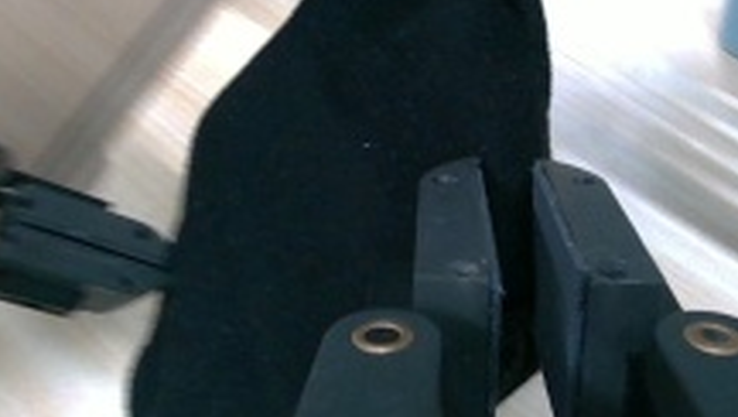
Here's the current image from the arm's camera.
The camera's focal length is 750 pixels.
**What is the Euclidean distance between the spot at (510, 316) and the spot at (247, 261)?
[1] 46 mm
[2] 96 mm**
[2] 96 mm

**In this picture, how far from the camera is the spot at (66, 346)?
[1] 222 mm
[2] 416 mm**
[1] 222 mm

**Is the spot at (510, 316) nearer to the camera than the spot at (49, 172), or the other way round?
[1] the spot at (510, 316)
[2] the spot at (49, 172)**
[1] the spot at (510, 316)

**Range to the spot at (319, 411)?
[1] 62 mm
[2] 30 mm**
[1] 62 mm

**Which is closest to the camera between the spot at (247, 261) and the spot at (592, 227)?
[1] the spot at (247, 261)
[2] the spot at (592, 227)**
[2] the spot at (592, 227)

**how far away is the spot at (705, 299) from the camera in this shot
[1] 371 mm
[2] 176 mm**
[2] 176 mm

